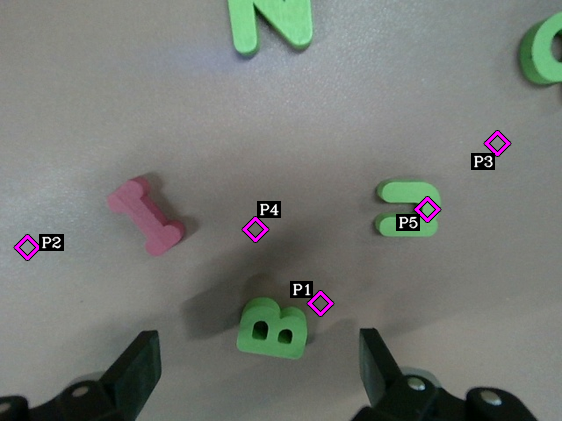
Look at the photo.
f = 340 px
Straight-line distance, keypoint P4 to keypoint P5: 7.2 centimeters.
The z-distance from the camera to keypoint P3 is 13.8 centimeters.
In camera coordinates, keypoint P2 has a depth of 15.1 centimeters.
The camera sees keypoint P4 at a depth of 14.8 centimeters.
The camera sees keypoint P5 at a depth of 13.7 centimeters.
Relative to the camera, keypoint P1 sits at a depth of 15.8 centimeters.
